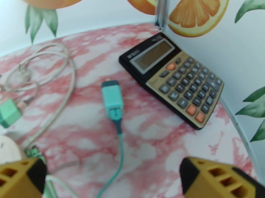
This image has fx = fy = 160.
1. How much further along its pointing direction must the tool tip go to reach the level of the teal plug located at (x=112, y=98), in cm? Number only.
13.3
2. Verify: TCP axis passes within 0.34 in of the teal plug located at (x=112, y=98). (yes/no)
No
